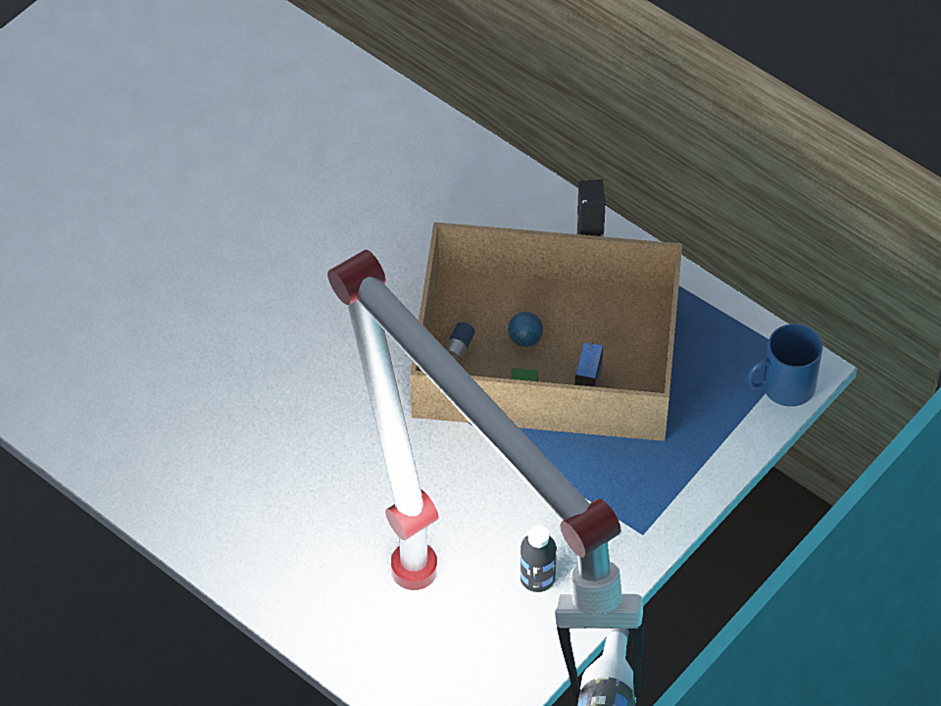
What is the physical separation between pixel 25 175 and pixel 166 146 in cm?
24.0

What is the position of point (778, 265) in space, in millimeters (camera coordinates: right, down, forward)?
(547, -156, 4808)

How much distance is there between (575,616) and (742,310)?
3.198 feet

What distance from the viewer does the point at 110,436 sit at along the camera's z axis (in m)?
4.258

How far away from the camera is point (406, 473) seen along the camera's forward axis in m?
3.893

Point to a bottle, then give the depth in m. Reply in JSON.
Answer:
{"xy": [610, 675], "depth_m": 3.640}

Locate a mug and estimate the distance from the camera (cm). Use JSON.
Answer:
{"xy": [790, 365], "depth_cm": 432.6}

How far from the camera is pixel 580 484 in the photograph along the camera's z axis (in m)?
4.202

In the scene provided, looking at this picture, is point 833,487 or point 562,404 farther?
point 833,487

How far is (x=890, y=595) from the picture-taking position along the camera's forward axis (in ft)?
13.002

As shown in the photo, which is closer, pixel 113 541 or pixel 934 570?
pixel 934 570

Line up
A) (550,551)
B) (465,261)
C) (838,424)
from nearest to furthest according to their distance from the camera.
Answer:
1. (550,551)
2. (465,261)
3. (838,424)

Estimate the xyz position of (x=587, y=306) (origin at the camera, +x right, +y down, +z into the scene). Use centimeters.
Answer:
(19.0, -7.6, 439.7)

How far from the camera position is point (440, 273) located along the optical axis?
174.69 inches

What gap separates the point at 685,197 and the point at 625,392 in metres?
0.803

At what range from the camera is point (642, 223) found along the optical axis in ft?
16.479

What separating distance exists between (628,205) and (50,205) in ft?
3.638

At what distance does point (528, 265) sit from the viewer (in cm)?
440.3

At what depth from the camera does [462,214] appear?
177.63 inches
